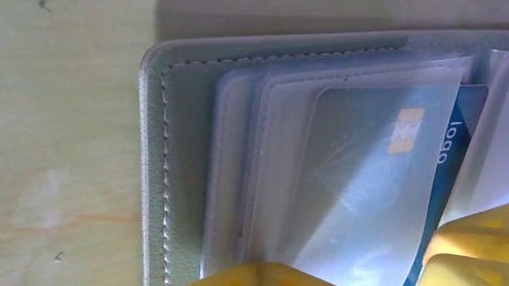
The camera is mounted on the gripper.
(1) Using the camera on the wrist, should the hand be nudged up or down to point right at the blue-teal credit card seen at (469, 103)?
Solution: Up
(2) What lateral offset do the fingertips have to make up to be aligned with the blue-teal credit card seen at (469, 103)?
Solution: Right: 54mm
(3) Is the gripper going to be short of the blue-teal credit card seen at (469, 103) even after moving 50mm in the direction it points? Reply YES or NO.
Solution: NO
